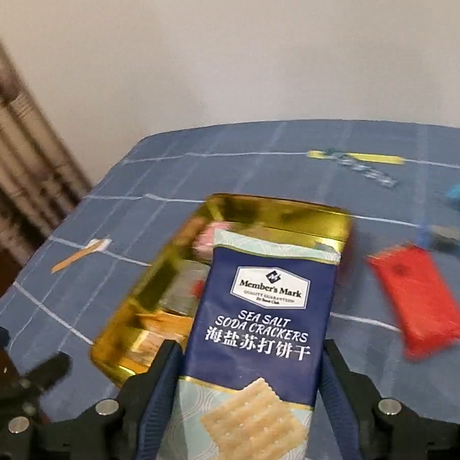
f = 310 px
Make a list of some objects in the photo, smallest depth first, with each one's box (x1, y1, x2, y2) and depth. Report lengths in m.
- clear plastic packet: [159, 260, 210, 317]; 0.301 m
- gold box: [90, 193, 352, 385]; 0.325 m

